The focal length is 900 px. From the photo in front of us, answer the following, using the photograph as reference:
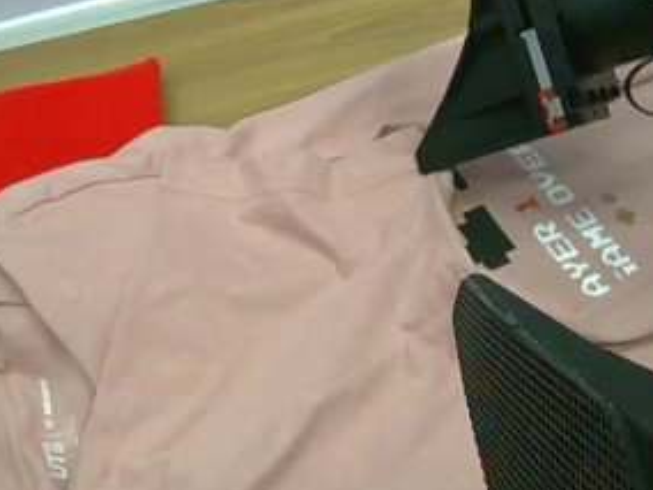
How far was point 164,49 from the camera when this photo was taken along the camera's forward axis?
61.6 centimetres

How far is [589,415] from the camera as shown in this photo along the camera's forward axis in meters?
0.097

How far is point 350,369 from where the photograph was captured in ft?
1.446

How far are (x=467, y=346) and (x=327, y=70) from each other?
46.1 cm

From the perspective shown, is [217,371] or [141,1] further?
[141,1]

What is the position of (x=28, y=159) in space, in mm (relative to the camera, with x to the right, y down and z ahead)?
(-178, -51, 525)

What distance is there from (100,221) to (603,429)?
41.1 cm

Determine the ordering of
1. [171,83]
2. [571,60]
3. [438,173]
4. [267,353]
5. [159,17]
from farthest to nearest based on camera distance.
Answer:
[159,17]
[171,83]
[438,173]
[267,353]
[571,60]

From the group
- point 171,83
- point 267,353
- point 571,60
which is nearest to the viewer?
point 571,60

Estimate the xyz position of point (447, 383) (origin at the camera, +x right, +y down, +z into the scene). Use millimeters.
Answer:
(56, 65, 440)

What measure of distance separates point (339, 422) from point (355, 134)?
0.607ft

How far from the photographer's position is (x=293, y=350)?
17.70 inches

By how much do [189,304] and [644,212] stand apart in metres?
0.249

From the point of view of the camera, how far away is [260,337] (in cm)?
45.4

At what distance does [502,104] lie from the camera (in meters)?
0.454

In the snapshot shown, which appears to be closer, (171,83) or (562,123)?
(562,123)

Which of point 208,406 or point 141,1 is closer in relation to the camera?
point 208,406

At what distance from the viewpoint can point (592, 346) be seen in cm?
11.4

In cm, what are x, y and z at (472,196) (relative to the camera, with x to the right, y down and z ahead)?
(8.1, -2.8, 51.5)

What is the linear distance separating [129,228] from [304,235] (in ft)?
0.306

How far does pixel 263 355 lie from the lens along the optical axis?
449mm

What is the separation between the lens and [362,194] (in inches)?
19.88

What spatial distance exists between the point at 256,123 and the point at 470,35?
152 millimetres
